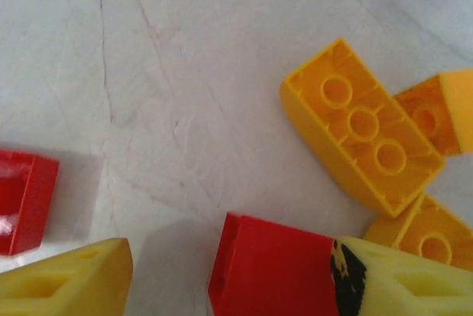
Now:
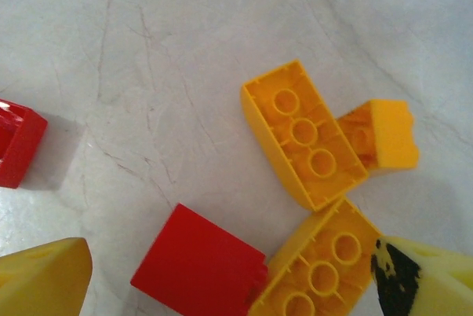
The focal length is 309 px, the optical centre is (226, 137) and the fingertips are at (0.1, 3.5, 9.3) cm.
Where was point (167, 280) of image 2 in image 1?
out of view
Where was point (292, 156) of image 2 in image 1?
[355, 154]
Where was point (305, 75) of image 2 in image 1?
[354, 56]
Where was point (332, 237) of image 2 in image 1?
[418, 241]
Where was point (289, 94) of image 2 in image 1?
[340, 82]
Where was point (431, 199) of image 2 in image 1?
out of view
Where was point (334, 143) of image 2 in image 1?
[400, 131]
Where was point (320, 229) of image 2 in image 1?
[404, 235]
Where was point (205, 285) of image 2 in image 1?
out of view
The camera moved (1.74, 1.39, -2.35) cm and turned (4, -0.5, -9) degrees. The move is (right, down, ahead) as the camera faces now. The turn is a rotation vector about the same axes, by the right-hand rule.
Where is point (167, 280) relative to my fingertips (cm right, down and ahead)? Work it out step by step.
Same point in image 1: out of view, so can't triangulate
Estimated depth ≈ 10.4 cm
Right of the camera = (x - centre x) * depth / focal length = (167 - 226) * 10.4 / 309 = -2.0 cm
Down from the camera = (y - centre y) * depth / focal length = (280 - 137) * 10.4 / 309 = 4.8 cm
From the fingertips = (right, down, depth) - fingertips = (-2.0, 4.8, 10.4) - (0.1, 3.5, 9.3) = (-2.1, 1.3, 1.1) cm
Is that point where the fingertips would close? maybe
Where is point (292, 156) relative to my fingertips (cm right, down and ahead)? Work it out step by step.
Same point in image 1: (355, 154)
Lens distortion: small
Without the rotation = (355, 154) rotated by (-4, 0.5, 9) degrees = (353, 196)
Disparity in x = 353 - 292 = 61 px
Pixels from centre = 353 - 226 = 127 px
Depth = (focal length * move right - pixels from centre * move ahead) / disparity = (309 * 1.74 - 127 * (-2.35)) / 61 = (537.66 - (-298.45)) / 61 = 836.11 / 61 = 13.7 cm
Right of the camera = (x - centre x) * depth / focal length = (292 - 226) * 13.7 / 309 = 2.9 cm
Down from the camera = (y - centre y) * depth / focal length = (156 - 137) * 13.7 / 309 = 0.8 cm
From the fingertips = (right, down, depth) - fingertips = (2.9, 0.8, 13.7) - (0.1, 3.5, 9.3) = (2.8, -2.7, 4.4) cm
Is that point where the fingertips would close? no
